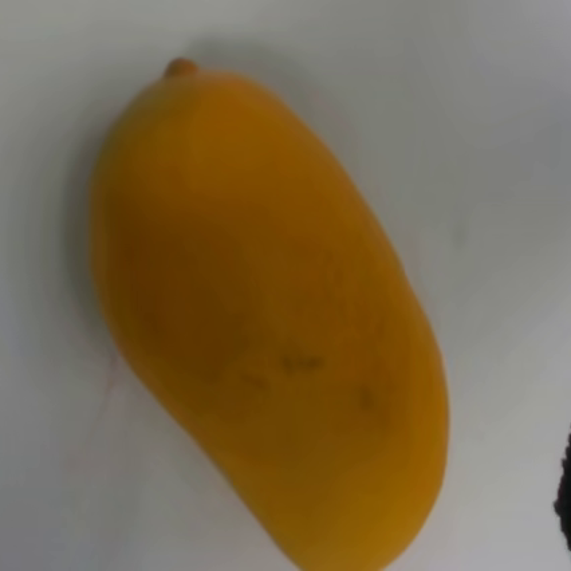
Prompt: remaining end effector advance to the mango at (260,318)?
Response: 1.8 inches

